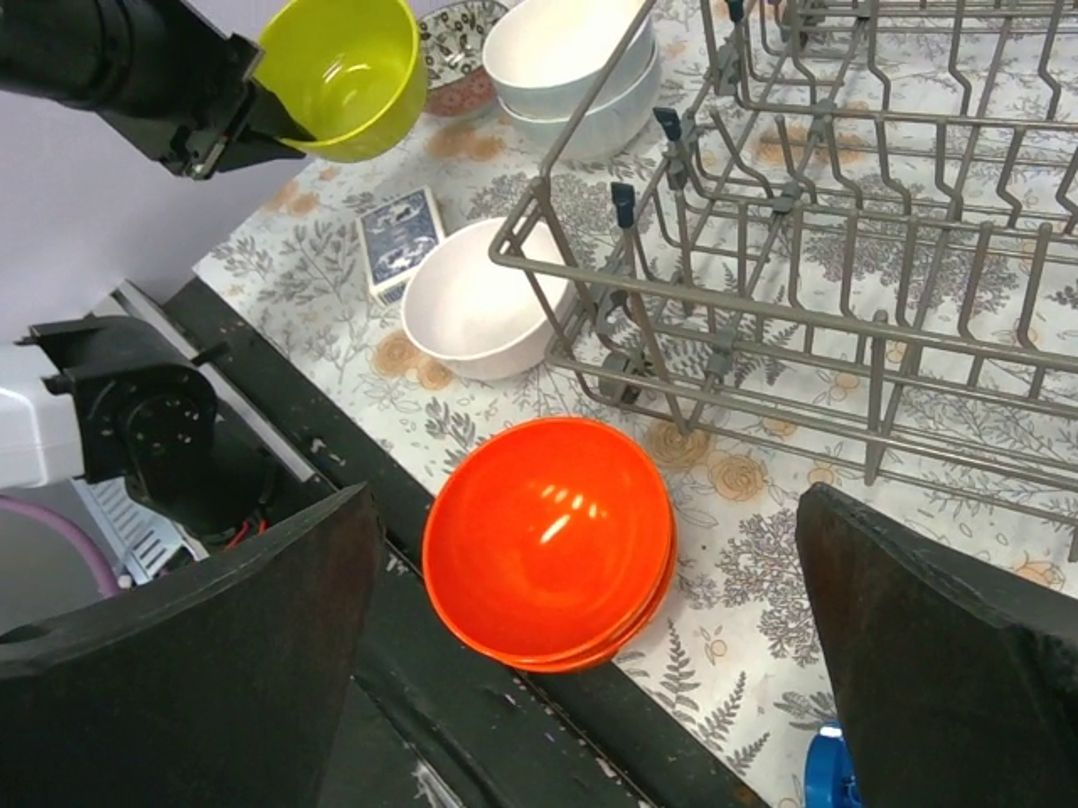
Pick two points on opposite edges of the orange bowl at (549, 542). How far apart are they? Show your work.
True span ≈ 11.2 cm
Opposite edges: (442, 617), (653, 466)
Span in the image = √((653 - 442)² + (617 - 466)²) = 259 px
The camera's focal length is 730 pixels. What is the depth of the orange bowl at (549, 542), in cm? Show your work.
Depth = focal length · true span / span in the image = 730 · 11.2 / 259 = 31.6 cm
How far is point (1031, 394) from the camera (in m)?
0.344
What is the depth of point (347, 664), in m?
0.131
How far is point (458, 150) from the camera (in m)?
0.611
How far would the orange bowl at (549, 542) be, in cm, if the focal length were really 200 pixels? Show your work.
Depth = focal length · true span / span in the image = 200 · 11.2 / 259 = 8.6 cm
